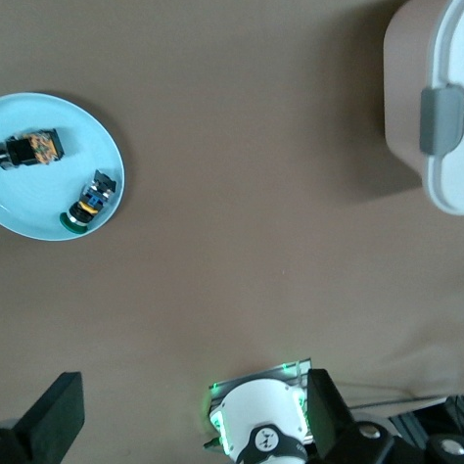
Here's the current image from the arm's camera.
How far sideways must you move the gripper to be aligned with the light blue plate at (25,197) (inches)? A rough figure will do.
left: 9in

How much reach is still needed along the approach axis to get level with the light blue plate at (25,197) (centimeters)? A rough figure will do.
32cm

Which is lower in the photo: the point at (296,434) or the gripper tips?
the point at (296,434)

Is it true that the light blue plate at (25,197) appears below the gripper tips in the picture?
no

